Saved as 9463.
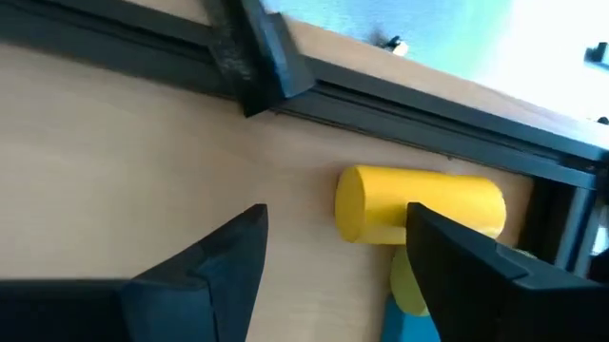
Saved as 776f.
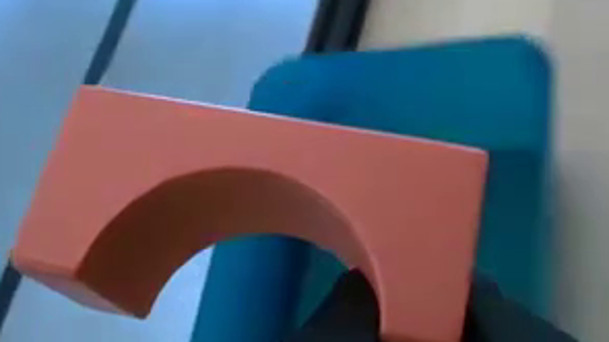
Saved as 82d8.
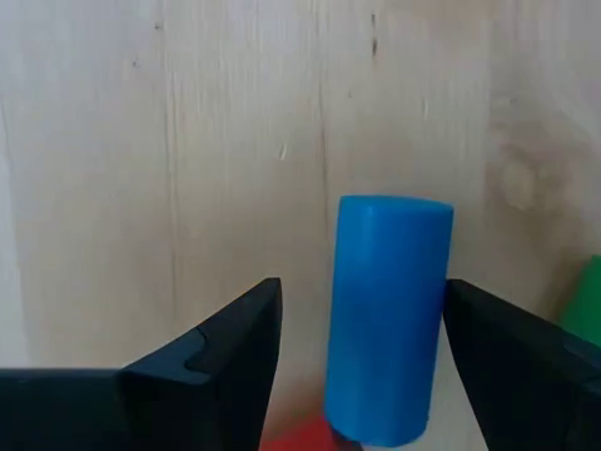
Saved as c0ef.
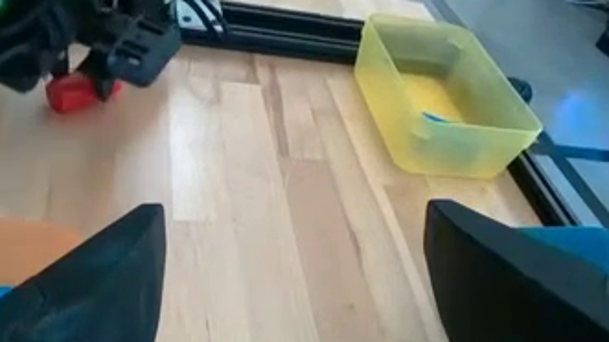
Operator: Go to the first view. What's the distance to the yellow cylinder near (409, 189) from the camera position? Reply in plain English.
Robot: It's about 109 mm away.
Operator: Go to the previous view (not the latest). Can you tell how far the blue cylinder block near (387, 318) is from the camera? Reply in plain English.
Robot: Roughly 94 mm from the viewpoint.
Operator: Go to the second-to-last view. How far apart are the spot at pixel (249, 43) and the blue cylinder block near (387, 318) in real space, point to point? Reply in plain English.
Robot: It's about 84 mm.
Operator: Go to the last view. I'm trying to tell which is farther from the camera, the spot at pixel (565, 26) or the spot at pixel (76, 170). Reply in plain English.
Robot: The spot at pixel (565, 26), it's more distant.
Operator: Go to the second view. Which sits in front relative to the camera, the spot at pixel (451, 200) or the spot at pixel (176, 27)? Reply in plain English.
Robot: Should be the spot at pixel (451, 200).
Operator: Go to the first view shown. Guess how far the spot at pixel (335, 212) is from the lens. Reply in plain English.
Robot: Somewhere near 128 mm.
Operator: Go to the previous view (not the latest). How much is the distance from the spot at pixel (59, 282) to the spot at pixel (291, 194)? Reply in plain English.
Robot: About 76 mm.
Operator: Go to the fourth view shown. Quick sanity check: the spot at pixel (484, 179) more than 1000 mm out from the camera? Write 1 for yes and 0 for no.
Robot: 0
